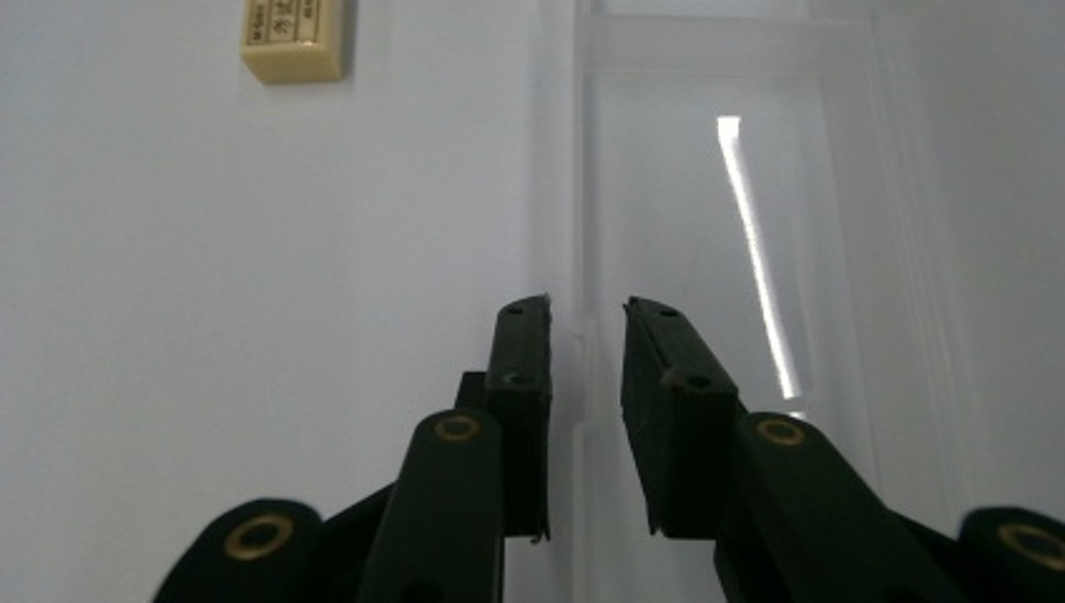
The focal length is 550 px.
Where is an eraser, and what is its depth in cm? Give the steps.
Pixel: (295, 28)
Opposite edges: (242, 41), (340, 41)
Apparent size = 340 - 242 = 98 px
Physical size ≈ 2.4 cm
Distance from the camera = focal length × physical size / apparent size = 550 × 2.4 / 98 = 13.5 cm
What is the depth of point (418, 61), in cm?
15.1
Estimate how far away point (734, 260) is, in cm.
13.5
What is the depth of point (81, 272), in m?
0.135
